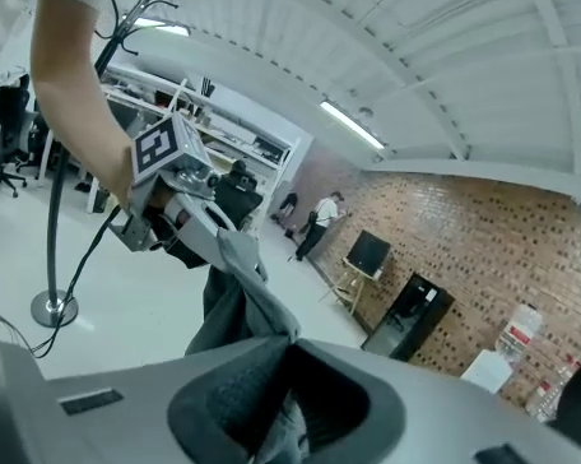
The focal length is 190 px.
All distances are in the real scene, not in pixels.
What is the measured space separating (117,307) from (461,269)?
302.9 cm

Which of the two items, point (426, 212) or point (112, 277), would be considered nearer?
point (112, 277)

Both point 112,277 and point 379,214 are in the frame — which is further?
point 379,214

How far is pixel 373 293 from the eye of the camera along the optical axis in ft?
8.38

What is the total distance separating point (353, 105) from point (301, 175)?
3.43 meters

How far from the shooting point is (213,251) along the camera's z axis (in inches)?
6.56

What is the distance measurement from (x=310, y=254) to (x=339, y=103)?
3.26m

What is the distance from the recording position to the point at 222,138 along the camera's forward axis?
101.76 inches

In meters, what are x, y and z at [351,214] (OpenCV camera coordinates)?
(1.243, -0.357, 3.841)

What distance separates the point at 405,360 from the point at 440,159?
269.8cm

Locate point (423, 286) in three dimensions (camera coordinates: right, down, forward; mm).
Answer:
(1284, 512, 1596)

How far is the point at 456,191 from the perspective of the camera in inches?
77.50

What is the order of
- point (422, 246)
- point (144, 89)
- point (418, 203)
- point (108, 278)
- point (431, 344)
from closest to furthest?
1. point (108, 278)
2. point (431, 344)
3. point (422, 246)
4. point (418, 203)
5. point (144, 89)

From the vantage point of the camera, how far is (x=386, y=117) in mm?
2490

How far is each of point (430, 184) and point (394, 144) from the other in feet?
3.69

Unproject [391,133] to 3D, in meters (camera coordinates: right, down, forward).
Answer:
(1.679, -1.643, 2.791)

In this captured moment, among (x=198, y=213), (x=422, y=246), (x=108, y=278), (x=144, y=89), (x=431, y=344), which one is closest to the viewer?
(x=198, y=213)

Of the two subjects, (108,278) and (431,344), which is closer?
(108,278)

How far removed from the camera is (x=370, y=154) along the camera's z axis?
3.68 meters

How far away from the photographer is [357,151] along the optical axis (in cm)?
365.3

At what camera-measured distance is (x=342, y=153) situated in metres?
3.76

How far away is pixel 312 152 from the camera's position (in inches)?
224.16

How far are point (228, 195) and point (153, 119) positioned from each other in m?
3.24
